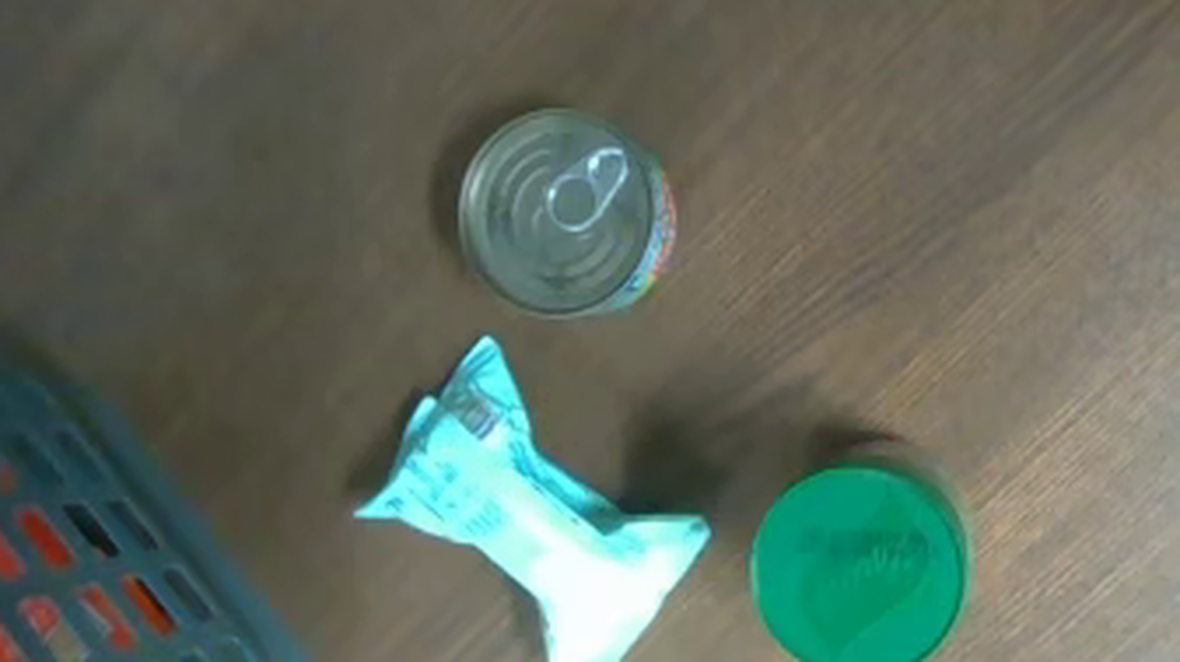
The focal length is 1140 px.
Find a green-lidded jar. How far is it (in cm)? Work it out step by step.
Location: (863, 534)
Edge pixels: (754, 565), (968, 565)
Apparent size = 968 - 754 = 214 px
Real size ~ 6.5 cm
Depth = focal length * real size / apparent size = 1140 * 6.5 / 214 = 34.6 cm
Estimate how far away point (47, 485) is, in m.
0.427
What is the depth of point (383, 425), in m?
0.467
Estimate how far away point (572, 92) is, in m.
0.448
